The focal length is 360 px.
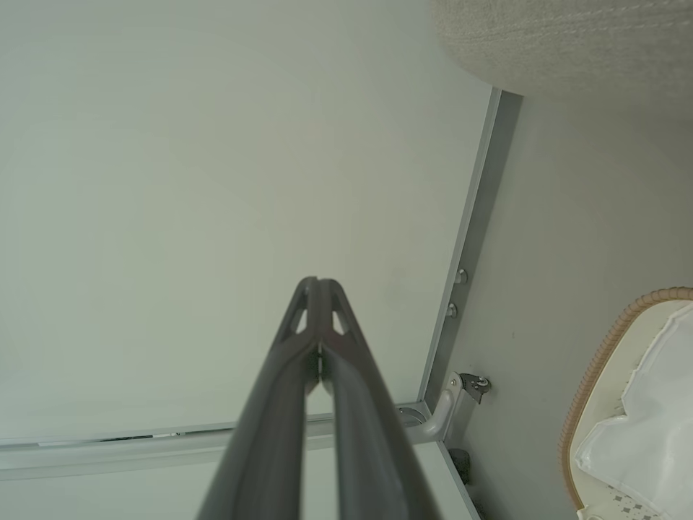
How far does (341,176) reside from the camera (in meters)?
0.70

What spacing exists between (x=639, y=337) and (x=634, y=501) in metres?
0.20

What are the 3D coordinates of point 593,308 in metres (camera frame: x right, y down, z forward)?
(0.385, 0.077, 0.592)

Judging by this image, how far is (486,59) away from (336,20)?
38.6 centimetres

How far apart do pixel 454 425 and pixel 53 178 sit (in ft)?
3.59

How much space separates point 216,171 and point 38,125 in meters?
0.29

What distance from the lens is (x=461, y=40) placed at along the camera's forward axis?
0.30 metres

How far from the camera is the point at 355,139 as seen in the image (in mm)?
673

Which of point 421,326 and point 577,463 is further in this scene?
point 421,326

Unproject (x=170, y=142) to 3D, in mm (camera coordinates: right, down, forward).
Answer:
(-304, -204, 610)

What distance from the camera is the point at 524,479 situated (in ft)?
2.43

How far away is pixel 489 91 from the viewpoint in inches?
26.65

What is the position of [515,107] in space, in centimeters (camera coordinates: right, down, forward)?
(31.3, -28.3, 72.5)

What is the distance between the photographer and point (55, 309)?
2.221 feet

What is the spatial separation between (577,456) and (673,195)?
33.6 centimetres

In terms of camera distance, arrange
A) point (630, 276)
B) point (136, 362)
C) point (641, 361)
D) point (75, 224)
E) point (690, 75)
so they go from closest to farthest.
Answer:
point (690, 75)
point (641, 361)
point (630, 276)
point (75, 224)
point (136, 362)

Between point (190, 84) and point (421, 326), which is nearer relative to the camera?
point (190, 84)

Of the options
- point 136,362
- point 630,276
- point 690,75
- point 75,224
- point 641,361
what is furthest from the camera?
point 136,362

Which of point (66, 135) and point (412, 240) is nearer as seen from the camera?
point (66, 135)

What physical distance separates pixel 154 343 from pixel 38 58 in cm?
55.8

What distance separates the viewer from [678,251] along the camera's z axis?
1.530 feet

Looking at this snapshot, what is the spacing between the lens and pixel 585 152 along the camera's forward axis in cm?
60.4

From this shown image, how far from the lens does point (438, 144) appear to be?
27.93 inches
